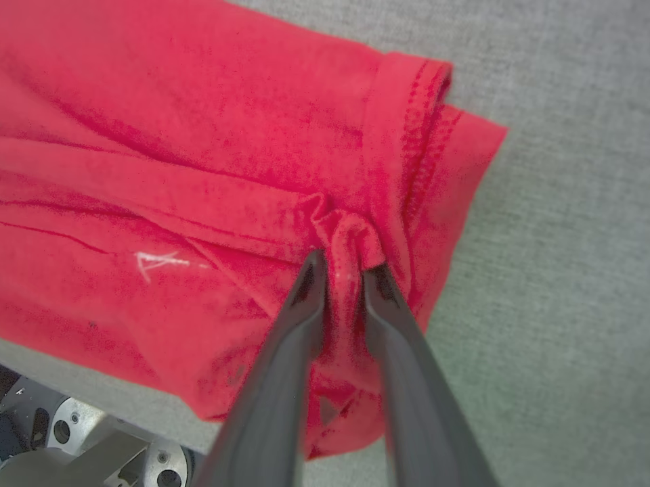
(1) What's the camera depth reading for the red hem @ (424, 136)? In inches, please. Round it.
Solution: 3
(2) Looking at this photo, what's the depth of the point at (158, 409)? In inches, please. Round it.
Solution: 5
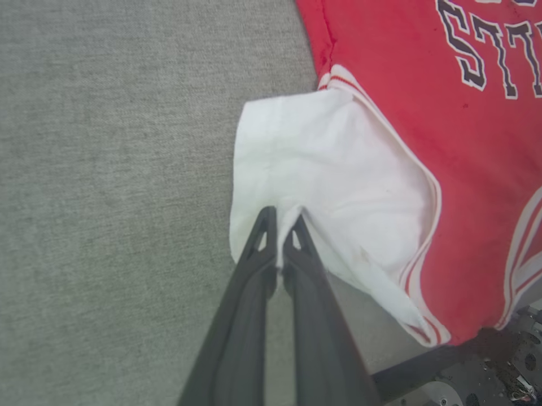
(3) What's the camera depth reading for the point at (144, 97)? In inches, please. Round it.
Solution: 5
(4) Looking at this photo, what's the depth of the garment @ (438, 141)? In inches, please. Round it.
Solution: 6
